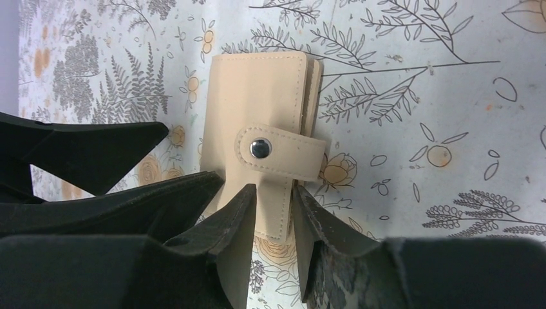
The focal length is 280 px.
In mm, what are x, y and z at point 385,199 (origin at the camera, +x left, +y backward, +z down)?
(-52, -132, 20)

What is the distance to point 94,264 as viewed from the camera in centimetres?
3.2

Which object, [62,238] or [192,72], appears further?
[192,72]

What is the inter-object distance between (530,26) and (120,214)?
183 millimetres

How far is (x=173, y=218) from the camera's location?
0.154m

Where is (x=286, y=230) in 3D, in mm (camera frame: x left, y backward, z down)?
(-6, -157, 41)

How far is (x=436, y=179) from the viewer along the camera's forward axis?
0.392ft

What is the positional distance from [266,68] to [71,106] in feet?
1.110

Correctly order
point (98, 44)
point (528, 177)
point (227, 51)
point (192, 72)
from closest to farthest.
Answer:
point (528, 177), point (227, 51), point (192, 72), point (98, 44)

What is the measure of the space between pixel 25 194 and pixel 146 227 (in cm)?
7.9

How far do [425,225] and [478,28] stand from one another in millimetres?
84

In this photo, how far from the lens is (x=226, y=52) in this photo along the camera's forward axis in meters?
0.192

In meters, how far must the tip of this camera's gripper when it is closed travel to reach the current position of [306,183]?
0.020

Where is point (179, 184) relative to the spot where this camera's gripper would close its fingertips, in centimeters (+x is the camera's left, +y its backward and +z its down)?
(5.1, -0.1, -0.4)

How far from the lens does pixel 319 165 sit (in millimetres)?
142

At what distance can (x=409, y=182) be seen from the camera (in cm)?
12.6

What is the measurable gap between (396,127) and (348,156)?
2.7cm

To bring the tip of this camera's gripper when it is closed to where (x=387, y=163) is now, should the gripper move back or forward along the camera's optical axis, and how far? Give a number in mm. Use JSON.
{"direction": "back", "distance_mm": 18}

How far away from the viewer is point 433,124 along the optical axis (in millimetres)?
119

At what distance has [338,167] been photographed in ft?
0.478

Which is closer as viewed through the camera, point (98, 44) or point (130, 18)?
point (130, 18)

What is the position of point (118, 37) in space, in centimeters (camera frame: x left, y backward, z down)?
(16.0, -28.2, -12.3)

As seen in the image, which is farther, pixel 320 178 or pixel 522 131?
pixel 320 178

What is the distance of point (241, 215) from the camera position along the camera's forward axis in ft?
0.325

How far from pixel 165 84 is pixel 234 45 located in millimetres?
83

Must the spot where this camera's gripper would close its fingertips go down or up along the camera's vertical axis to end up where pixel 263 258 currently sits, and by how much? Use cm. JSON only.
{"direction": "down", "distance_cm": 4.6}

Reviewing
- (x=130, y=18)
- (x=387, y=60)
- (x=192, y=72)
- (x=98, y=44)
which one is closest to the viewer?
(x=387, y=60)
